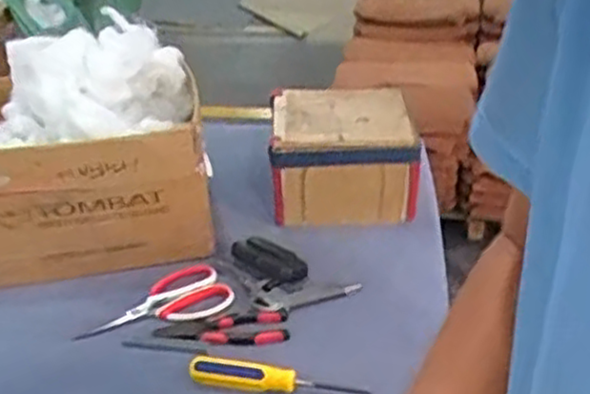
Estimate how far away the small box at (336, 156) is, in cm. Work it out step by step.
Opposite edges: (268, 156), (421, 156)
Actual span: about 22.8 cm
Apparent span = 421 - 268 = 153 px
Focal length: about 750 px
Depth = focal length * actual span / apparent span = 750 * 22.8 / 153 = 111.8 cm
